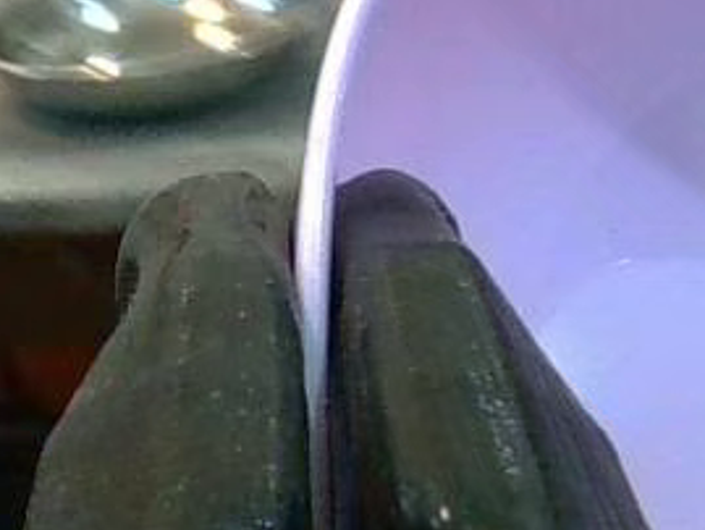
(1) Please tell me the depth of pixel column 368, row 347 as seen from the camera.
1) 7.1 centimeters 2) 3.3 centimeters 3) 4.8 centimeters 4) 2.3 centimeters
Solution: 1) 7.1 centimeters
(2) How far is pixel column 368, row 347 away from pixel column 271, row 229?
1) 3.2 centimeters 2) 1.6 centimeters 3) 6.4 centimeters 4) 12.7 centimeters
Solution: 2) 1.6 centimeters
(3) Give the depth of pixel column 163, row 27 relative to the camera.
1) 158.9 centimeters 2) 26.2 centimeters 3) 47.8 centimeters 4) 87.2 centimeters
Solution: 3) 47.8 centimeters
(4) How distant is pixel column 163, row 27 from pixel column 580, row 122?
1) 37.4 centimeters 2) 74.5 centimeters
Solution: 1) 37.4 centimeters
(5) Pixel column 559, row 51 and pixel column 103, row 400: distance?
1) 8.1 centimeters 2) 15.0 centimeters
Solution: 1) 8.1 centimeters
(6) Checking: how far is pixel column 271, row 229 from my camera right now?
1) 1.3 centimeters 2) 8.3 centimeters 3) 4.4 centimeters 4) 2.4 centimeters
Solution: 2) 8.3 centimeters
